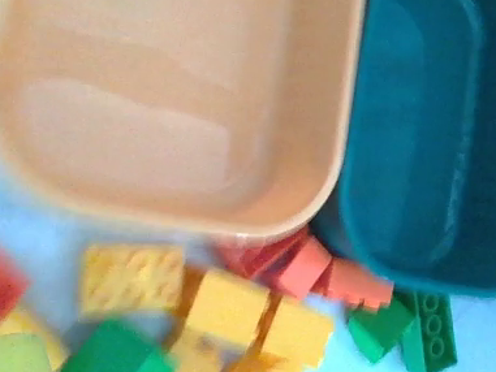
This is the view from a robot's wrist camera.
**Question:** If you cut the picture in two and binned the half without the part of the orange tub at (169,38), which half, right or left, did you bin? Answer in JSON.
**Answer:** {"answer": "right"}

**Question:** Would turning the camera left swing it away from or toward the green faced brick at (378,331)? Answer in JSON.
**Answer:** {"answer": "away from"}

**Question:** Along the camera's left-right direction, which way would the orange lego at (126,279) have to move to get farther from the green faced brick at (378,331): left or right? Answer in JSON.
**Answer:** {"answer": "left"}

